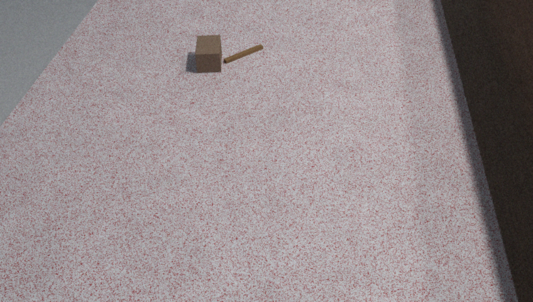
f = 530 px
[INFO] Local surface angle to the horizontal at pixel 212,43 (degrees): 0
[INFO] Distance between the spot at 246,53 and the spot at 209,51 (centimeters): 9
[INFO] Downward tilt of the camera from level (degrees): 42
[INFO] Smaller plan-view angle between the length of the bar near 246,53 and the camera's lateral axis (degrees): 36
